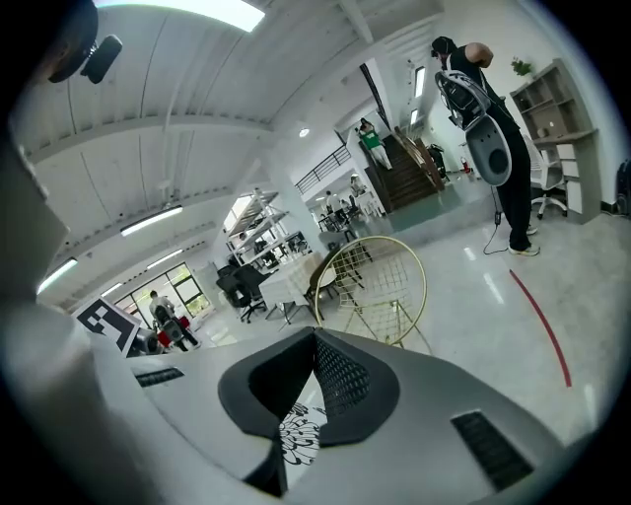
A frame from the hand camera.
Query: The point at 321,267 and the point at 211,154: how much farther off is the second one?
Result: 2.1 ft
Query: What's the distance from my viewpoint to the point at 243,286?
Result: 8.1 ft
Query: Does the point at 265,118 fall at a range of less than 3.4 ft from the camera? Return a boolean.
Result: false
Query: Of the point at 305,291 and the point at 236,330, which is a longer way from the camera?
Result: the point at 236,330
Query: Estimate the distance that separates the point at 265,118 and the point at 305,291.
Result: 8.5 ft
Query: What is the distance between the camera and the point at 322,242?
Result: 6.8 ft
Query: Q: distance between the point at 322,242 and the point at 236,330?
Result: 7.5 ft
